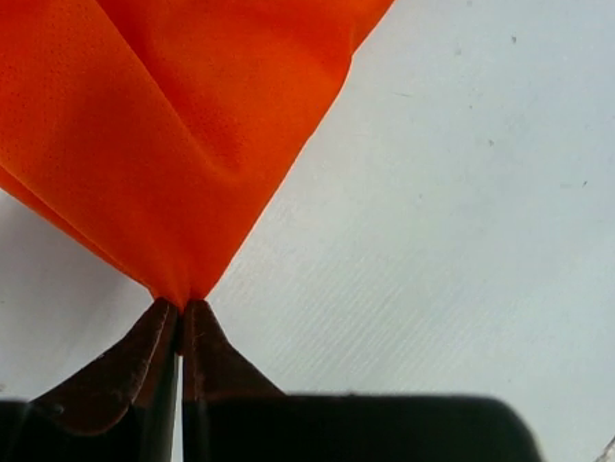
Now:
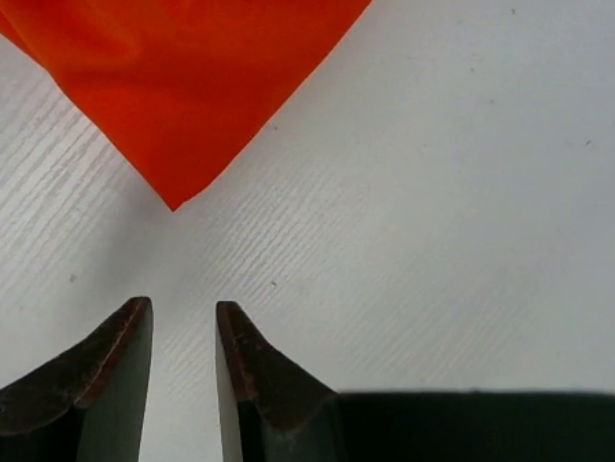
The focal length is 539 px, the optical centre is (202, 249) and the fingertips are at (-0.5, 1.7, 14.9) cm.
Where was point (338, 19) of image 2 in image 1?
[336, 57]
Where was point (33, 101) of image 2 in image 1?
out of view
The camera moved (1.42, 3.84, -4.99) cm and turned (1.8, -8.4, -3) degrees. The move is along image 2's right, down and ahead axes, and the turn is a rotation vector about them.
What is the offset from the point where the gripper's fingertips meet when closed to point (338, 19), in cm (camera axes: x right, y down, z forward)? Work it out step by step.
Same point in image 1: (336, 57)
Lens distortion: small
Corrected for the turn = (336, 57) rotated by (-1.8, 8.4, 3) degrees = (432, 76)
Parallax in x = 432 − 338 = 94 px
Pixels from centre = 432 − 202 = 230 px
Depth = (focal length × move right − pixels from centre × move ahead) / parallax = (539 × 1.42 − 230 × (-4.99)) / 94 = (765.38 − (-1147.7)) / 94 = 1913.08 / 94 = 20.4 cm
Right of the camera = (x − centre x) × depth / focal length = (338 − 202) × 20.4 / 539 = 5.1 cm
Down from the camera = (y − centre y) × depth / focal length = (19 − 249) × 20.4 / 539 = -8.7 cm
Offset = (right, down, depth) − fingertips = (5.1, -8.7, 20.4) − (-0.5, 1.7, 14.9) = (5.6, -10.4, 5.5) cm
Between the fingers? no
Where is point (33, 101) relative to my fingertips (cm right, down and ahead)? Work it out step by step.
Same point in image 1: out of view, so can't triangulate
Depth by eye ≈ 22.7 cm
Right of the camera = (x − centre x) × depth / focal length = (33 − 202) × 22.7 / 539 = -7.1 cm
Down from the camera = (y − centre y) × depth / focal length = (101 − 249) × 22.7 / 539 = -6.2 cm
Offset = (right, down, depth) − fingertips = (-7.1, -6.2, 22.7) − (-0.5, 1.7, 14.9) = (-6.6, -7.9, 7.8) cm
Between the fingers? no
